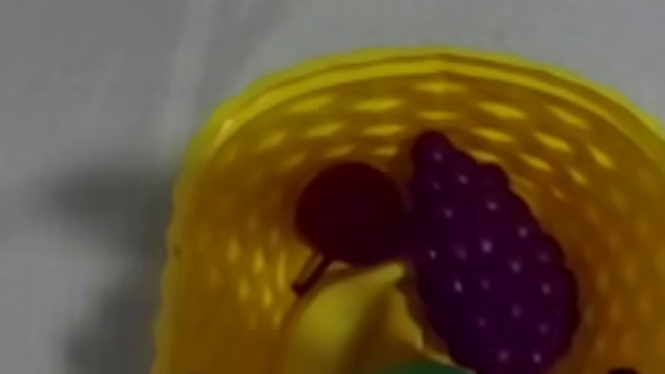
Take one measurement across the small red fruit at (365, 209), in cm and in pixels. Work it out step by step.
Actual size ≈ 5.3 cm
Edge pixels: (301, 234), (401, 196)
Apparent size = √((401 − 301)² + (234 − 196)²) = 107 px
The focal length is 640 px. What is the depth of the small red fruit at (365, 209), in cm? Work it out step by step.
Distance = focal length × actual size / apparent size = 640 × 5.3 / 107 = 31.7 cm
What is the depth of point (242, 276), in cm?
28.5
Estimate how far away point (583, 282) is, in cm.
28.8
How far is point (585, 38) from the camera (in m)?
0.36
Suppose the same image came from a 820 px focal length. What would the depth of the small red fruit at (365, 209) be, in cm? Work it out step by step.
Distance = focal length × actual size / apparent size = 820 × 5.3 / 107 = 40.6 cm
